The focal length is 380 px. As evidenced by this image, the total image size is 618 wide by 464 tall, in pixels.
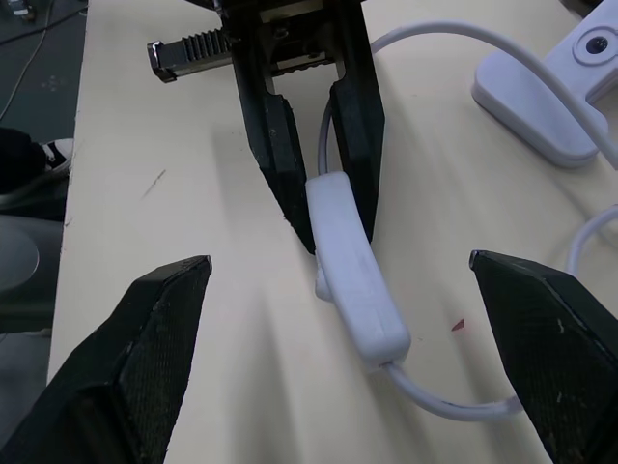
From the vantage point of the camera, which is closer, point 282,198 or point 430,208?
point 282,198

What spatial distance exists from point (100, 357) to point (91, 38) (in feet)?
0.793

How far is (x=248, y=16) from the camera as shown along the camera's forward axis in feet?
0.391

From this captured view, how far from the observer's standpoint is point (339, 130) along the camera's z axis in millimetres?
123

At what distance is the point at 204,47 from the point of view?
13.7cm

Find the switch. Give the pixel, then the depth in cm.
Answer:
(355,277), 9.6 cm

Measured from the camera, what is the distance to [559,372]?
0.068m

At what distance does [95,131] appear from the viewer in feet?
0.658

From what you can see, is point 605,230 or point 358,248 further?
point 605,230

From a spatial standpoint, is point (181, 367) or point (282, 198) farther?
point (282, 198)

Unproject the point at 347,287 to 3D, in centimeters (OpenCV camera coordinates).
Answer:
(1.1, 1.4, 9.5)

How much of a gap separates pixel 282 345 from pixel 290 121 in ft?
0.287

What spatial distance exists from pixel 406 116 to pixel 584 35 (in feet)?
0.295

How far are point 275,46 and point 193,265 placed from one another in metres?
0.083

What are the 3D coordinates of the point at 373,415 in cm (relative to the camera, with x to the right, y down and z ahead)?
(2.6, 6.9, 14.3)

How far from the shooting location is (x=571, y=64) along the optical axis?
18.3 cm

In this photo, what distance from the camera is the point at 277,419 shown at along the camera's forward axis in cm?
14.3

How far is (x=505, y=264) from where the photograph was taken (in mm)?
87
